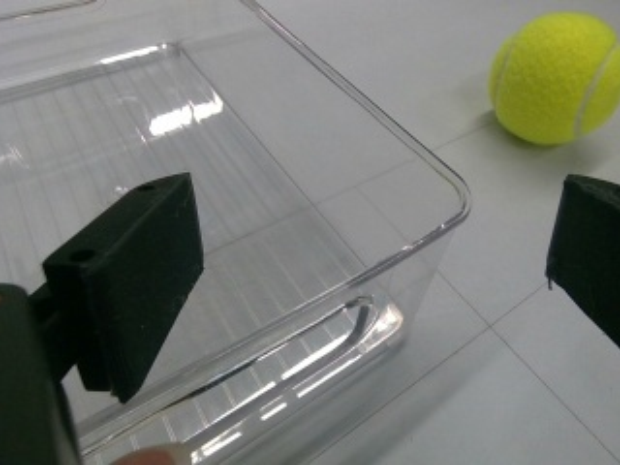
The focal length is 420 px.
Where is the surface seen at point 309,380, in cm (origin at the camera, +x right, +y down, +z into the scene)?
(0.0, 5.1, 14.6)

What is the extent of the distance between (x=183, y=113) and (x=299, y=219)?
107mm

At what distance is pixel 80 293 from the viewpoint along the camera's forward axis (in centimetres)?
6.7

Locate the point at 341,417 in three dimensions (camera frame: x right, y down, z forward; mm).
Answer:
(11, 62, 140)

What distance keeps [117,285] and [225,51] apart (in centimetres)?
25.7

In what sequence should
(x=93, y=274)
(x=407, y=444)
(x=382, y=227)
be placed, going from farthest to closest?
(x=382, y=227)
(x=407, y=444)
(x=93, y=274)

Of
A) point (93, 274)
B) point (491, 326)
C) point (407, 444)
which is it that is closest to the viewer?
point (93, 274)

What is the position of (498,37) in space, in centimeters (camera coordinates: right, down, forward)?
(14.5, -15.0, 30.9)

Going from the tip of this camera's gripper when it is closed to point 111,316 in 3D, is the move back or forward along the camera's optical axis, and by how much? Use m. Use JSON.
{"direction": "back", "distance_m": 0.037}

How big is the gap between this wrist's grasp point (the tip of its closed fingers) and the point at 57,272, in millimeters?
67

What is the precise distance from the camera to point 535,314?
6.40 inches

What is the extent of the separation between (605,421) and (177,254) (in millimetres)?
152

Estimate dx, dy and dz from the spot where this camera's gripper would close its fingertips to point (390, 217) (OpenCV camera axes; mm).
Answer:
(23, -2, 88)

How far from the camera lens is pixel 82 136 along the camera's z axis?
23.5 cm

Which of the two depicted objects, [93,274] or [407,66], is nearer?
[93,274]

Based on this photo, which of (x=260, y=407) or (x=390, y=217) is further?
(x=390, y=217)

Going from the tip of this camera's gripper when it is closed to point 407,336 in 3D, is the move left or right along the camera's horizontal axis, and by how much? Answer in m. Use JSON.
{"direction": "right", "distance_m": 0.023}

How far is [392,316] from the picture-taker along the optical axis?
162 mm

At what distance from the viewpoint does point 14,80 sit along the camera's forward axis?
263mm

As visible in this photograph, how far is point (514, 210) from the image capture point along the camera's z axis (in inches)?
7.80

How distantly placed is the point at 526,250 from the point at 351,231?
8.0cm

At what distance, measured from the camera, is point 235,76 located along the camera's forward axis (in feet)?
0.89

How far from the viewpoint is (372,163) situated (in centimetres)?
21.8

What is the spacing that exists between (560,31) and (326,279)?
162 mm

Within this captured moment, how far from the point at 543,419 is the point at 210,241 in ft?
0.48

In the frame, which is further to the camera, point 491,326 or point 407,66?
point 407,66

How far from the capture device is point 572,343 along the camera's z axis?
0.15 metres
